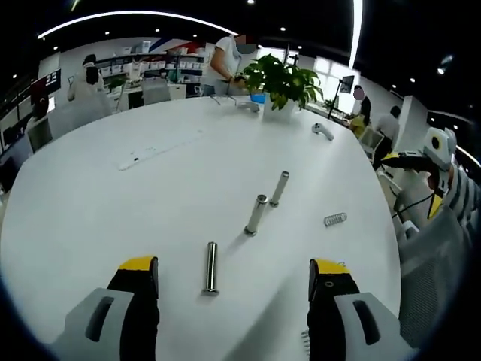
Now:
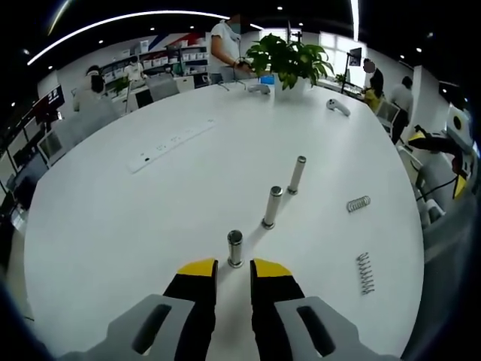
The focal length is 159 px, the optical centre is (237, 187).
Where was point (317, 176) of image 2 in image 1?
[297, 192]
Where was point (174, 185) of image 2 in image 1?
[161, 187]
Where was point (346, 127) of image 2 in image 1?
[329, 150]
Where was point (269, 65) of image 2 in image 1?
[263, 84]
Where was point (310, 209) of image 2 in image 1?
[290, 221]
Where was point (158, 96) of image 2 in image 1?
[150, 100]
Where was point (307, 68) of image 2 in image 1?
[298, 92]
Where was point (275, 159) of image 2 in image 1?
[259, 173]
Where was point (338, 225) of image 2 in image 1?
[315, 236]
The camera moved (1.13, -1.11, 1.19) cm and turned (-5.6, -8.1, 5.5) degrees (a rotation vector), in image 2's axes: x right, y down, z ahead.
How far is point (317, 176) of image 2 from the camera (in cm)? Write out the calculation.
Same point in image 1: (297, 192)
Lens distortion: too large to triangulate
Depth: about 24.9 cm
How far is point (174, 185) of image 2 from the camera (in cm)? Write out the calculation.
Same point in image 1: (161, 187)
Lens distortion: too large to triangulate
Depth: about 24.0 cm
